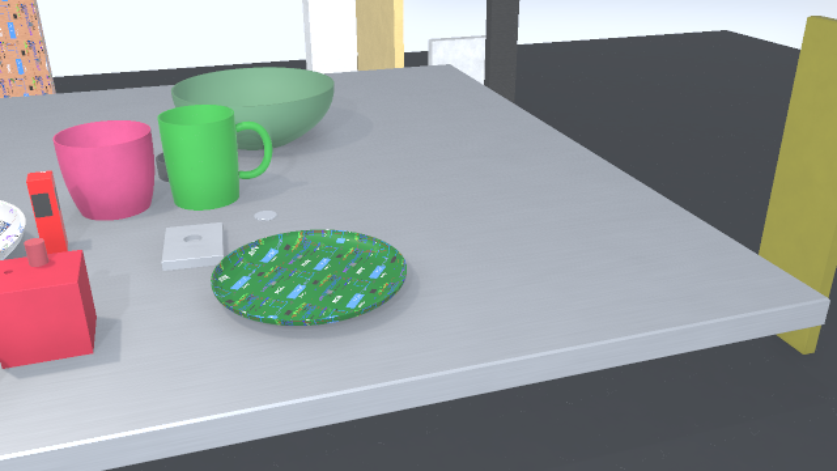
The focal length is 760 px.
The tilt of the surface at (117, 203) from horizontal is 76°.
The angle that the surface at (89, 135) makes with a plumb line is 1°.
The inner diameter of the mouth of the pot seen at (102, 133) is 10.2 cm.
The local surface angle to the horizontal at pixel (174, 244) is 0°.
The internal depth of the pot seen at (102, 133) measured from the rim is 9.0 cm.
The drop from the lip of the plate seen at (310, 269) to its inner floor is 1.3 cm.
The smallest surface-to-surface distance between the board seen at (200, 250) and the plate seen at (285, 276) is 1.3 cm.
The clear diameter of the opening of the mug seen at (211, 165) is 8.4 cm.
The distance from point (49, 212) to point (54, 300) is 21.0 cm.
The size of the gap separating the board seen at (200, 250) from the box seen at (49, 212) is 9.9 cm.
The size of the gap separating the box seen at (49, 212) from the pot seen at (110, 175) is 5.0 cm.
